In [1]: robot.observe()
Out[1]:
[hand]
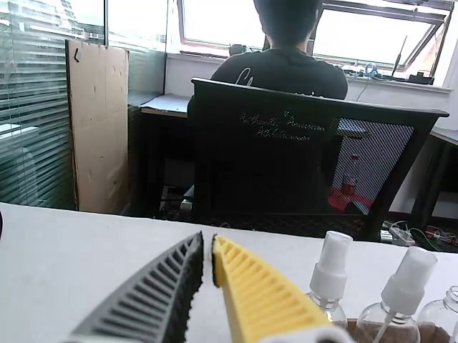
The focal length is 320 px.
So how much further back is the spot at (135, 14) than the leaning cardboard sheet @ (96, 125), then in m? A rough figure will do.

The distance from the camera to the spot at (135, 14) exceeds that to the leaning cardboard sheet @ (96, 125) by 0.3 m.

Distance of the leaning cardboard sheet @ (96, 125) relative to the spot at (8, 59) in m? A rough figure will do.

The spot at (8, 59) and the leaning cardboard sheet @ (96, 125) sit about 0.4 m from each other.

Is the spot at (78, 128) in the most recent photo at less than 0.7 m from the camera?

no

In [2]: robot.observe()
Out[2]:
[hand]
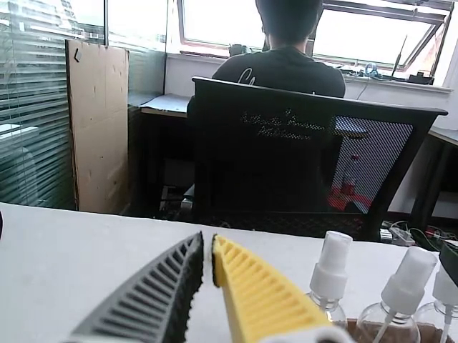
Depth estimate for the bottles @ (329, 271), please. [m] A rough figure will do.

The depth of the bottles @ (329, 271) is 0.2 m.

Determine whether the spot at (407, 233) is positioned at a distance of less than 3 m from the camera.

yes

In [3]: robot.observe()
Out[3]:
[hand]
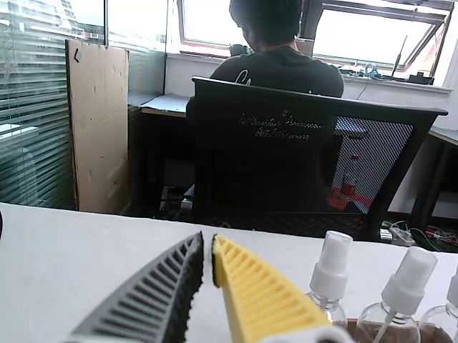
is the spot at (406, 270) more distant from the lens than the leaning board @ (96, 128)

no

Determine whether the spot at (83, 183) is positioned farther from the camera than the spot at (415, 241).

no

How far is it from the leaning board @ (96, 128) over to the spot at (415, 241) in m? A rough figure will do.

Measured point to point, the leaning board @ (96, 128) and the spot at (415, 241) are 1.9 m apart.

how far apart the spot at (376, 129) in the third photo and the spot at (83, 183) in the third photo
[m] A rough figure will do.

The real-world distance between the spot at (376, 129) in the third photo and the spot at (83, 183) in the third photo is approximately 0.9 m.

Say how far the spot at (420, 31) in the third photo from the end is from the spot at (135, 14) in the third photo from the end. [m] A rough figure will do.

Straight-line distance, the spot at (420, 31) in the third photo from the end to the spot at (135, 14) in the third photo from the end: 1.8 m.

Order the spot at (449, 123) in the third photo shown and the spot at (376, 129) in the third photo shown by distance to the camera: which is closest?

Between the spot at (376, 129) in the third photo shown and the spot at (449, 123) in the third photo shown, the nearer to the camera turns out to be the spot at (376, 129) in the third photo shown.

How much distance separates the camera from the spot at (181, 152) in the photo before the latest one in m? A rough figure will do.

The spot at (181, 152) in the photo before the latest one lies at roughly 2.1 m from the camera.

